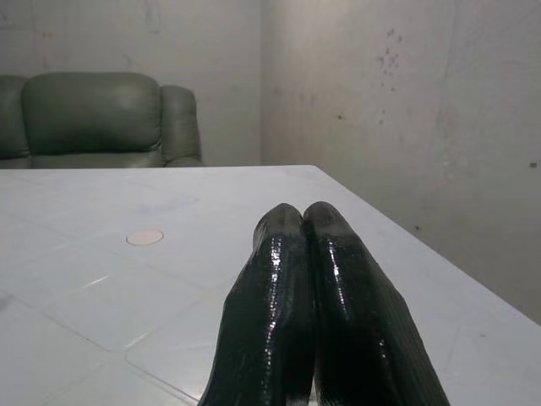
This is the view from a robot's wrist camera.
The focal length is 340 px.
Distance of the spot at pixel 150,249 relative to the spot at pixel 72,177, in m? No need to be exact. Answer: Close to 0.50 m.
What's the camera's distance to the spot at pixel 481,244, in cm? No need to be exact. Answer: 54 cm, roughly.
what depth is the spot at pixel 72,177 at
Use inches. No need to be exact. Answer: Its depth is about 32 in.
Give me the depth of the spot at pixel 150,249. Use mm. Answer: 444 mm, roughly.
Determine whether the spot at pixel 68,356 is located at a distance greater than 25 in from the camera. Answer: nope
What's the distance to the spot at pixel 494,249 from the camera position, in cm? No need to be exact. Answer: Estimated at 51 cm.
